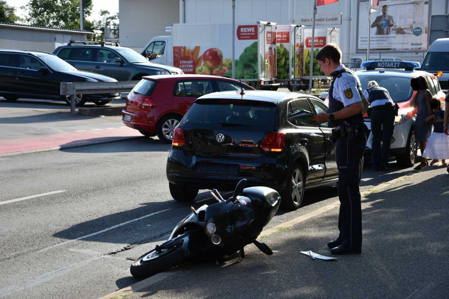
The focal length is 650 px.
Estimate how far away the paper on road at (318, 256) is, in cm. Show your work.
Edges: (301, 251), (333, 260)
Physical span ≈ 28.6 cm
Span in the image = √((333 - 301)² + (260 - 251)²) = 33 px
Distance from the camera = focal length × physical span / span in the image = 650 × 28.6 / 33 = 563.3 cm
